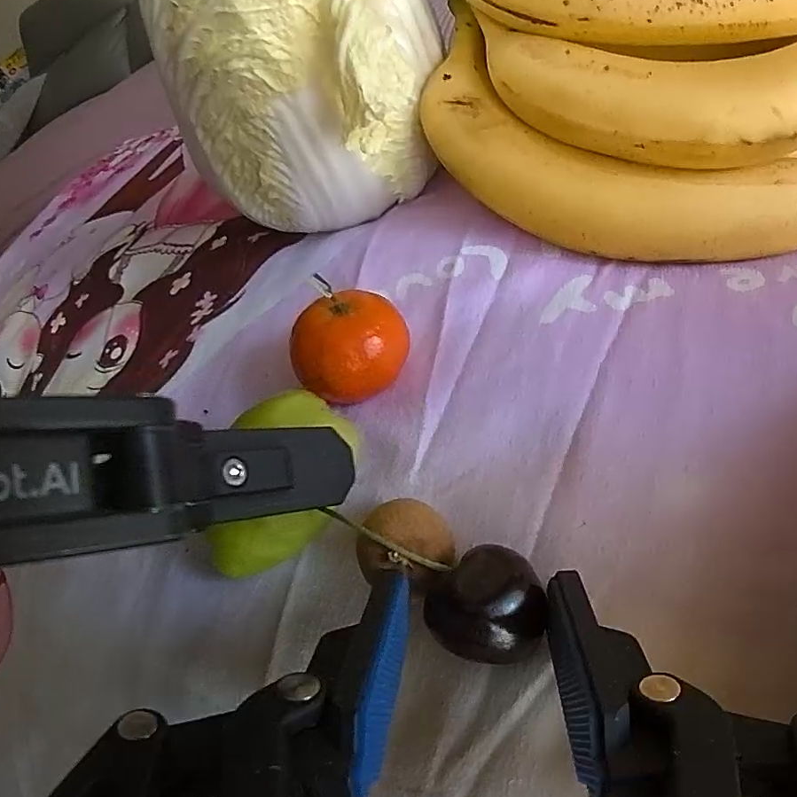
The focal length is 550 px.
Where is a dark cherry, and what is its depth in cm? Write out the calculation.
Pixel: (484, 611)
Edge pixels: (449, 650), (533, 569)
Size in the image = √((533 - 449)² + (650 - 569)²) = 117 px
True size ≈ 2.6 cm
Distance = focal length · true size / size in the image = 550 · 2.6 / 117 = 12.2 cm
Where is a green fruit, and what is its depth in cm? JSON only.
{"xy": [252, 546], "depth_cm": 13.1}
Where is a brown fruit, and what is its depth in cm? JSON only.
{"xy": [410, 522], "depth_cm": 13.0}
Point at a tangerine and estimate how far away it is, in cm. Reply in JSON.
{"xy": [351, 339], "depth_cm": 15.4}
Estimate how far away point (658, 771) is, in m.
0.066
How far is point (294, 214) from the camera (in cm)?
20.4
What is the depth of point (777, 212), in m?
0.156
